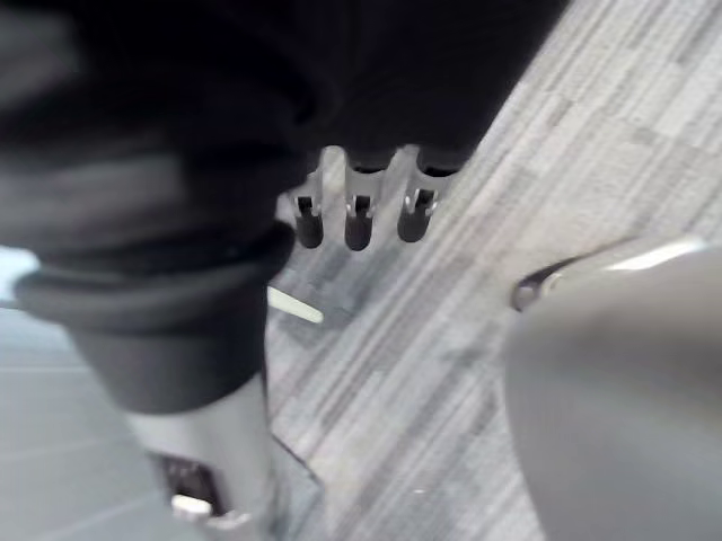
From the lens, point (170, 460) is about 0.066 m away.
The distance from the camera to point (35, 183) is 0.041 m.
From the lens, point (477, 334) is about 0.523 m away.
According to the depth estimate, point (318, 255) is 0.640 m from the camera.
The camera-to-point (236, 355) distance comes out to 0.062 m.
